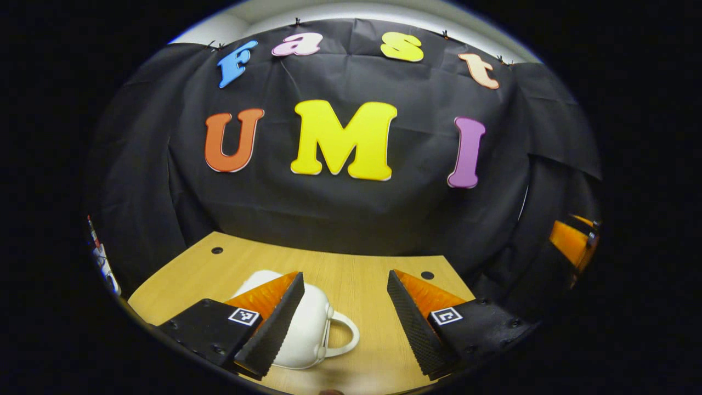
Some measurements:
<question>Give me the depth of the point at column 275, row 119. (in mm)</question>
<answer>About 526 mm</answer>
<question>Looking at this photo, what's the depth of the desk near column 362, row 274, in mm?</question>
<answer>About 555 mm</answer>
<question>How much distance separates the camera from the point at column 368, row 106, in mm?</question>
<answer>About 490 mm</answer>
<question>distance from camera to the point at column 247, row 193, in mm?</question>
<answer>About 593 mm</answer>
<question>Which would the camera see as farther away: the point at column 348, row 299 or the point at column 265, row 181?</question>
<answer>The point at column 265, row 181</answer>
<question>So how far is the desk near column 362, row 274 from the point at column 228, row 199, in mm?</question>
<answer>About 623 mm</answer>
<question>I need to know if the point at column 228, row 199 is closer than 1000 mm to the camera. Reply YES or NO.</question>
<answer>YES</answer>
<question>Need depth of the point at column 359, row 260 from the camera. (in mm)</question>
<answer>About 633 mm</answer>
